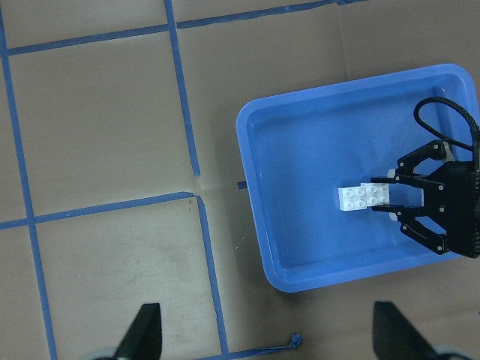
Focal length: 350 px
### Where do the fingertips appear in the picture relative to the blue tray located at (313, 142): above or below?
The fingertips appear below the blue tray located at (313, 142) in the picture.

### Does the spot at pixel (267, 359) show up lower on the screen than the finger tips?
Yes.

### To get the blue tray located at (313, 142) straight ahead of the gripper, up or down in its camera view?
Pointing the TCP at the blue tray means moving it in the image up.

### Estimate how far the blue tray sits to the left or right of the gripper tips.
Measured sideways from the fingers, the position of the blue tray is 91 millimeters right.

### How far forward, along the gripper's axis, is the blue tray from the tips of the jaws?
The gripper's remaining advance to be level with the blue tray is 350 millimeters.

